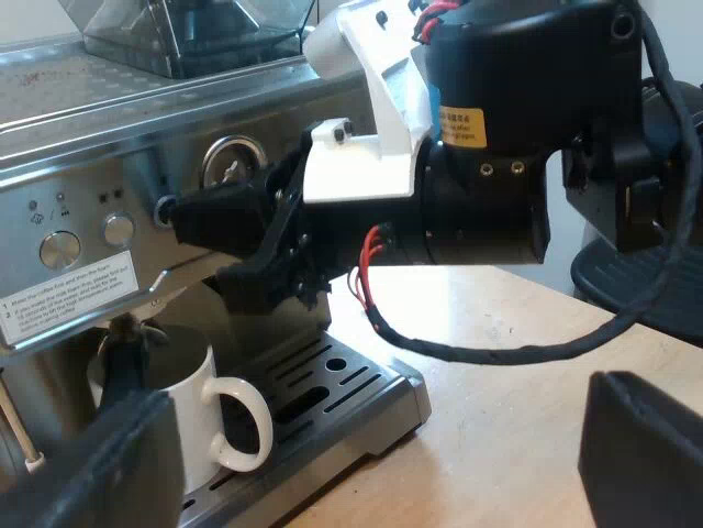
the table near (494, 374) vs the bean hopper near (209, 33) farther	The table.
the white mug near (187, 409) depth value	0.434 meters.
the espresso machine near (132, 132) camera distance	0.329 meters.
